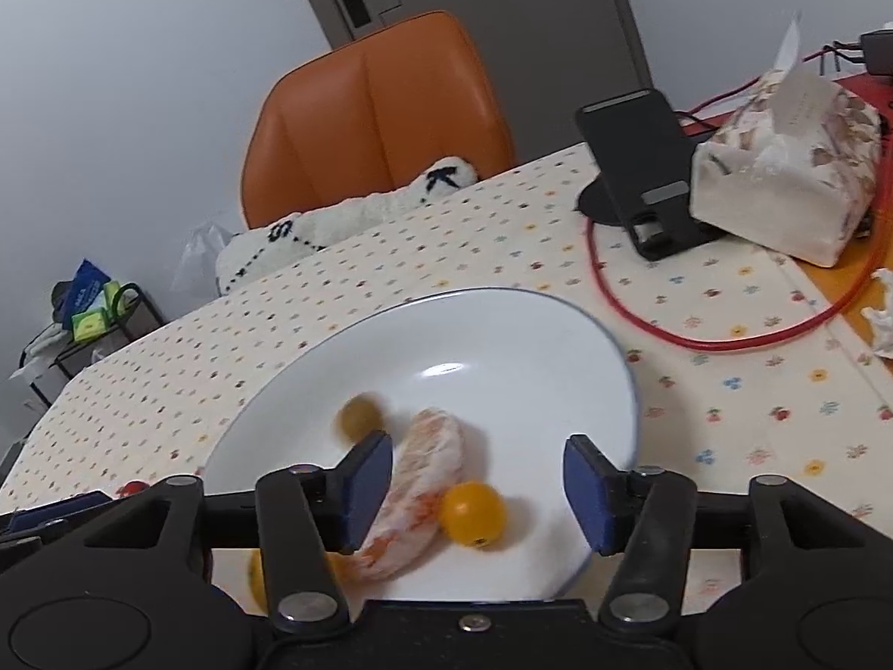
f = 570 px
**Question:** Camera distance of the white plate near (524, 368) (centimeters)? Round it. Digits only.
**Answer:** 26

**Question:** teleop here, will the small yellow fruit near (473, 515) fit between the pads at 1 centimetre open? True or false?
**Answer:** false

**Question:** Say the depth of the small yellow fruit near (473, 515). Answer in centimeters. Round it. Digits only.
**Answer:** 19

